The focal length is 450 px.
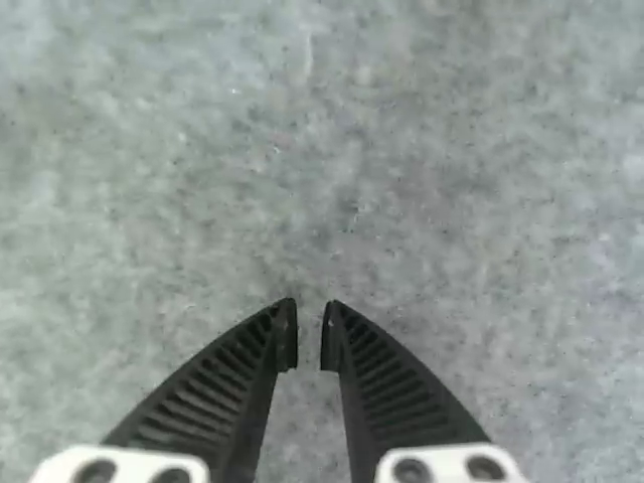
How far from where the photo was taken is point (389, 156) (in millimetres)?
128

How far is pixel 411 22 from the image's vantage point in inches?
4.94

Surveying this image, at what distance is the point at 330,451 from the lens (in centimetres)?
13.4

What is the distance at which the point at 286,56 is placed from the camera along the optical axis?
12.2 cm

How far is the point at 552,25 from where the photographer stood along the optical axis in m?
0.13

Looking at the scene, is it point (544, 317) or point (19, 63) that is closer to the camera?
point (19, 63)

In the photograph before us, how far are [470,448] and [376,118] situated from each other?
0.09 metres

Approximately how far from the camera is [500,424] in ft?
0.46

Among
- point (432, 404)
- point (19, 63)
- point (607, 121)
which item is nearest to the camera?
point (432, 404)

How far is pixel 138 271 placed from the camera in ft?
0.40

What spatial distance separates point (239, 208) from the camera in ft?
0.41

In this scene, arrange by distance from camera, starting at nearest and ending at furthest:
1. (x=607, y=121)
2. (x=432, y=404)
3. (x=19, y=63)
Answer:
(x=432, y=404), (x=19, y=63), (x=607, y=121)

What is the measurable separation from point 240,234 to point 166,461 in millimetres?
65

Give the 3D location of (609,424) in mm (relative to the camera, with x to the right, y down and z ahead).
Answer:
(89, 59, 146)

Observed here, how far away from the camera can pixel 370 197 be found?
0.13 m

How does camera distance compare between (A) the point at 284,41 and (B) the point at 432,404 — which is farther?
(A) the point at 284,41

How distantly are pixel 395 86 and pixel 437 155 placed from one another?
0.02 meters

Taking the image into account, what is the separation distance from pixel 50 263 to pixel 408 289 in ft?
0.32

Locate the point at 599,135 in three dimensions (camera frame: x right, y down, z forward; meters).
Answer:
(0.080, -0.032, 0.136)

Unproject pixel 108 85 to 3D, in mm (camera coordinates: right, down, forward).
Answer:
(-57, -40, 117)

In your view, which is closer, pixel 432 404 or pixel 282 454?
pixel 432 404

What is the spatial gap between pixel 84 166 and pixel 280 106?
53mm
